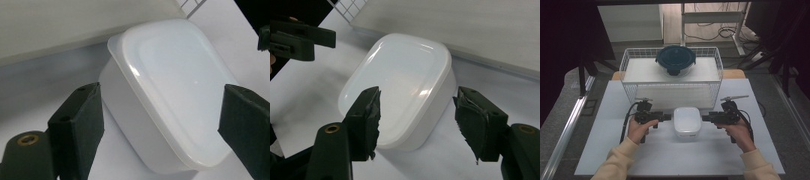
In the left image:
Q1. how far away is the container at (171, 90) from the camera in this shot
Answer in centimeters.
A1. That's 16.6 cm.

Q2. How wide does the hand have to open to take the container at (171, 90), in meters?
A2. I'd say 0.119 m.

